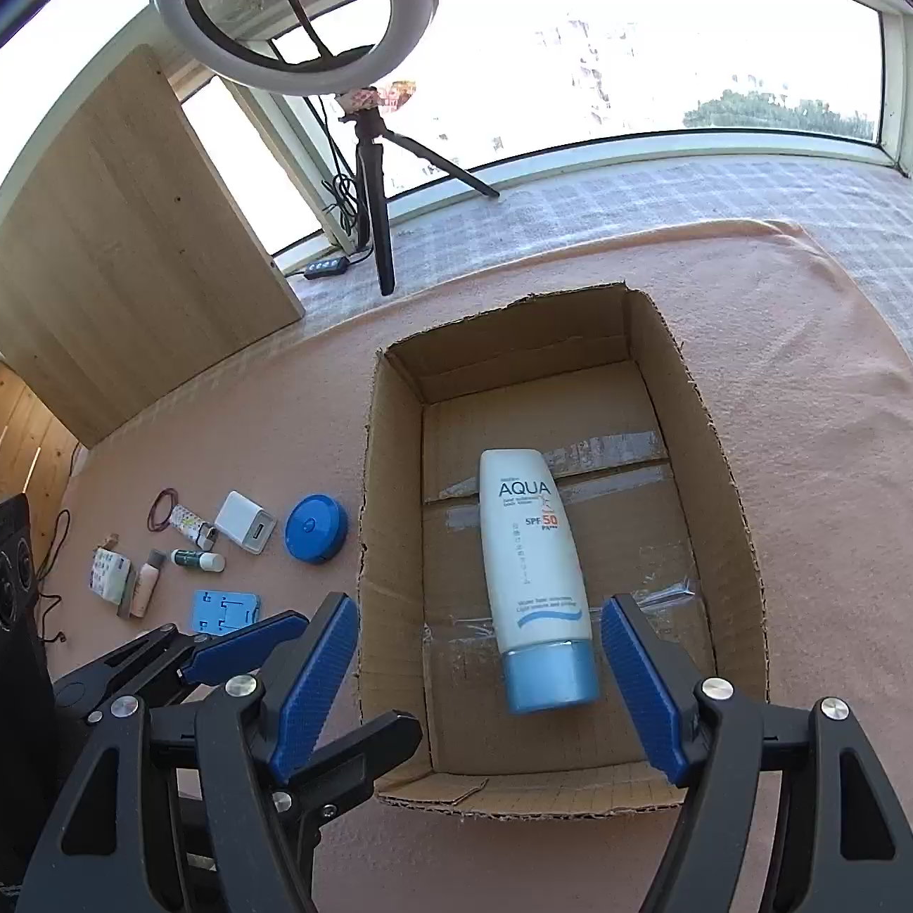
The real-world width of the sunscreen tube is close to 47 mm.
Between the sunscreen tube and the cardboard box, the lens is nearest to the cardboard box.
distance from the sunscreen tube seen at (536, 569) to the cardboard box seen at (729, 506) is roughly 94 mm
